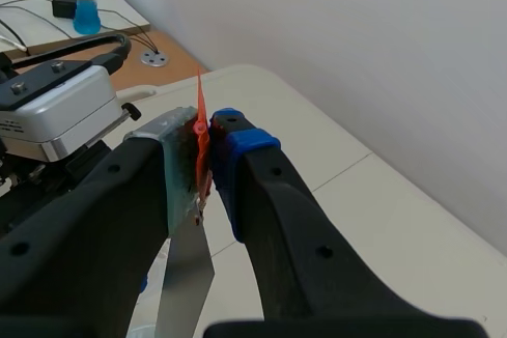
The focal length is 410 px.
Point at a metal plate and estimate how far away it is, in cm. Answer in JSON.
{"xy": [153, 59], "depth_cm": 107.0}
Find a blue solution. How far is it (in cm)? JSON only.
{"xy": [87, 19], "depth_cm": 106.5}
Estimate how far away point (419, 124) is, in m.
0.70
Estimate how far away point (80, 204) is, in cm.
7.5
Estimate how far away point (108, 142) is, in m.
0.52
